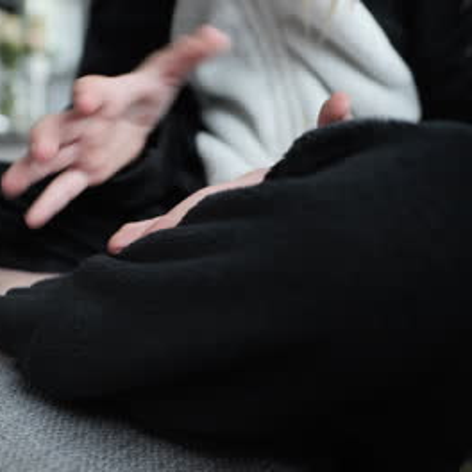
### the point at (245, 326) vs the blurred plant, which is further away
the blurred plant

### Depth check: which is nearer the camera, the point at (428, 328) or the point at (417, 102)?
the point at (428, 328)

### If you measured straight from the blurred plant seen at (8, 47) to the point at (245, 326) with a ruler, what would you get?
~183.1cm

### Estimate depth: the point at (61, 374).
~44.1cm

